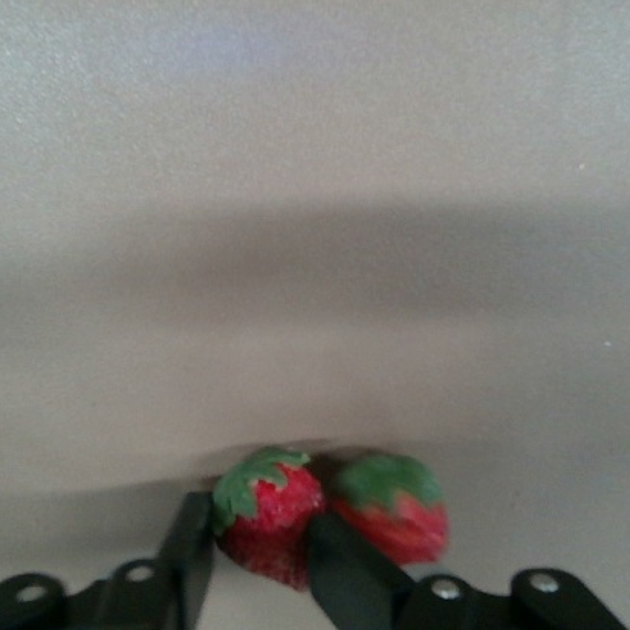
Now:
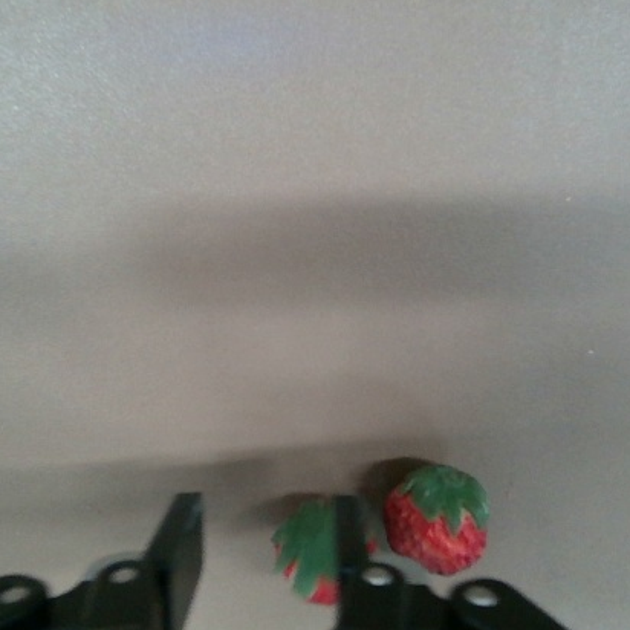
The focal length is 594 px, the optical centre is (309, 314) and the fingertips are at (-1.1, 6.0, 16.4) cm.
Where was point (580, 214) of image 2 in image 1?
[583, 224]
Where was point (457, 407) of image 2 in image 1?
[453, 421]
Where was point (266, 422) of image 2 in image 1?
[251, 432]
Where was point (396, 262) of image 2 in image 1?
[386, 267]
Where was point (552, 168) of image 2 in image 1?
[556, 177]
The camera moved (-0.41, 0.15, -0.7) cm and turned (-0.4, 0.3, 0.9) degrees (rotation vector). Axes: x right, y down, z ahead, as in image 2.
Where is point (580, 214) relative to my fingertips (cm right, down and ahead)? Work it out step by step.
In image 1: (583, 224)
Lens distortion: small
With the camera's turn undone = (583, 224) rotated by (0.4, -0.3, -0.9) degrees = (578, 216)
Parallax in x = 578 - 580 = -2 px, too small to triangulate
Estimated depth ≈ 17.7 cm
Right of the camera = (x - centre x) * depth / focal length = (580 - 309) * 17.7 / 594 = 8.1 cm
Down from the camera = (y - centre y) * depth / focal length = (214 - 314) * 17.7 / 594 = -3.0 cm
From the fingertips = (right, down, depth) - fingertips = (8.1, -3.0, 17.7) - (-1.1, 6.0, 16.4) = (9.2, -9.0, 1.3) cm
Is that point where the fingertips would close? no
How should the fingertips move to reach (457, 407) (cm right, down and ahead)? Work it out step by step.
In image 1: (453, 421)
Lens distortion: small
With the camera's turn undone = (453, 421) rotated by (0.4, -0.3, -0.9) degrees = (451, 414)
Parallax in y = 414 - 407 = 7 px, too small to triangulate
Estimated depth ≈ 18.9 cm
Right of the camera = (x - centre x) * depth / focal length = (457 - 309) * 18.9 / 594 = 4.7 cm
Down from the camera = (y - centre y) * depth / focal length = (407 - 314) * 18.9 / 594 = 3.0 cm
From the fingertips = (right, down, depth) - fingertips = (4.7, 3.0, 18.9) - (-1.1, 6.0, 16.4) = (5.8, -3.0, 2.5) cm
Is that point where the fingertips would close? no
